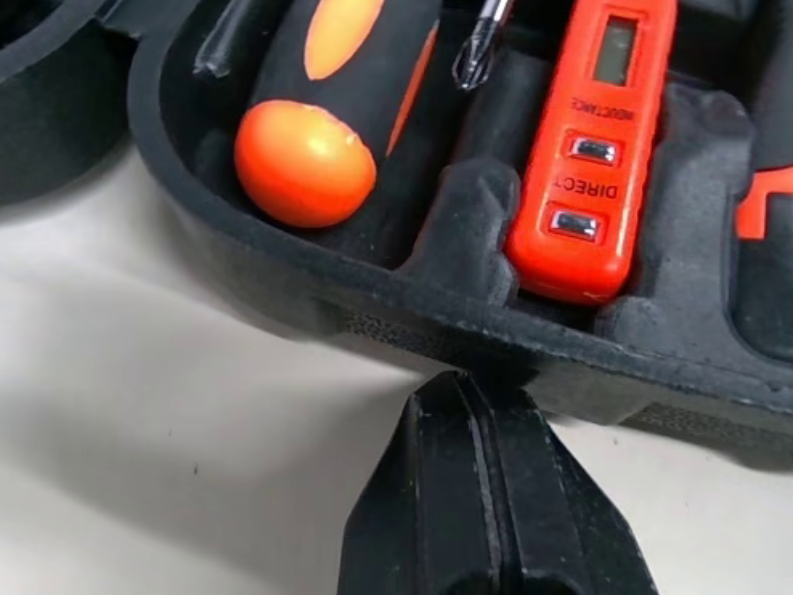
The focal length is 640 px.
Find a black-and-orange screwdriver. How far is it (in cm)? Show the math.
Position in the image: (352, 45)
Opposite edges: (263, 62), (406, 115)
Span in the image = sqrt((406 - 263)^2 + (115 - 62)^2) = 153 px
True span: about 2.4 cm
Depth = focal length * true span / span in the image = 640 * 2.4 / 153 = 10.0 cm
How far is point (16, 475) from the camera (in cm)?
9.6
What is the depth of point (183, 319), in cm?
10.7
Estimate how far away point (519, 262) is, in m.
0.093
